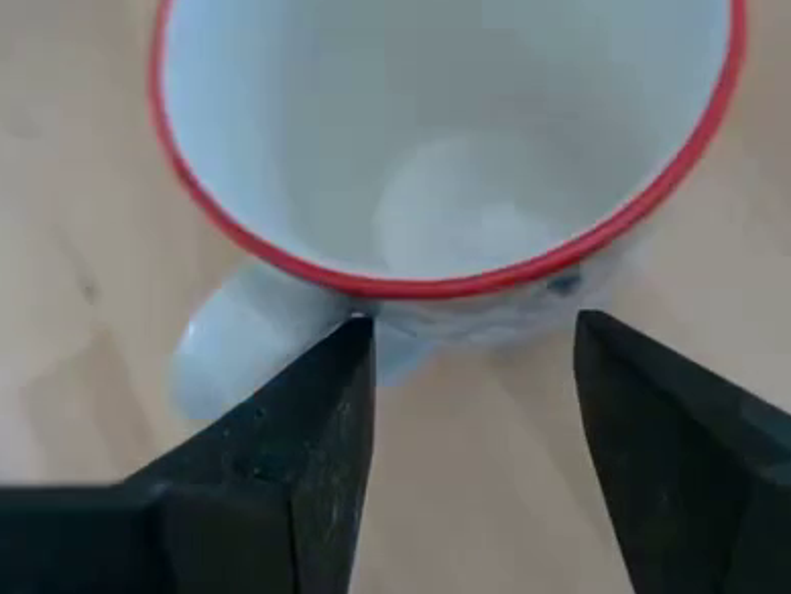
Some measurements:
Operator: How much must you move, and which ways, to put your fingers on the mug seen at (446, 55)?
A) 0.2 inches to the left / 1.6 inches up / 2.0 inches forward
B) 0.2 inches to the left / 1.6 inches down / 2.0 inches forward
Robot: A
